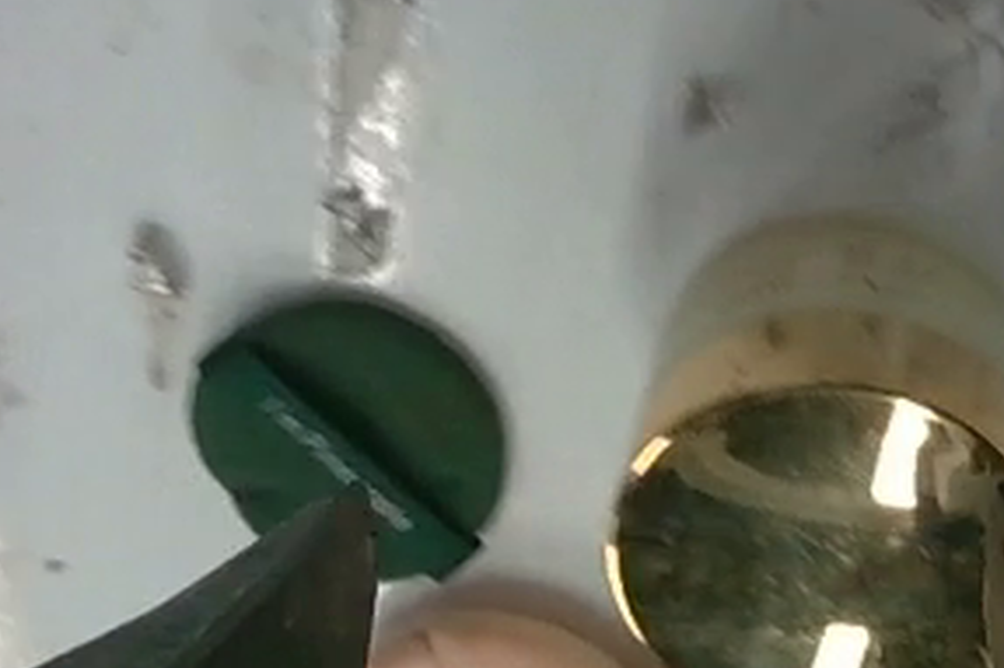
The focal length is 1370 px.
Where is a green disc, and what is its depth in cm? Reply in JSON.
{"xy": [330, 396], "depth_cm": 21.2}
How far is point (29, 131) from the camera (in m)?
0.20
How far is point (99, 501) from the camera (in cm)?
23.8
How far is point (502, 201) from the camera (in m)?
0.20
